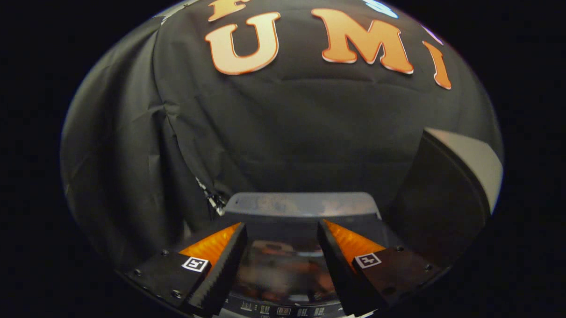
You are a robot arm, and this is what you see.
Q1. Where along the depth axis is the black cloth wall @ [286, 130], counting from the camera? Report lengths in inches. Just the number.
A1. 22.6

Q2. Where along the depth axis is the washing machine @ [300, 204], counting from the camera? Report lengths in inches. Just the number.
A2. 13.5

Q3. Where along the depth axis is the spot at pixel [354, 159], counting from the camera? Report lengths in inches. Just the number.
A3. 23.0

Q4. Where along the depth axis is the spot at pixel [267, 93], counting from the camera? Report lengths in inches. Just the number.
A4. 19.5

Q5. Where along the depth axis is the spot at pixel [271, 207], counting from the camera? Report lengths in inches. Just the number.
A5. 13.6

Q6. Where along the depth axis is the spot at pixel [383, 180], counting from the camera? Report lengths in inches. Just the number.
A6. 24.2

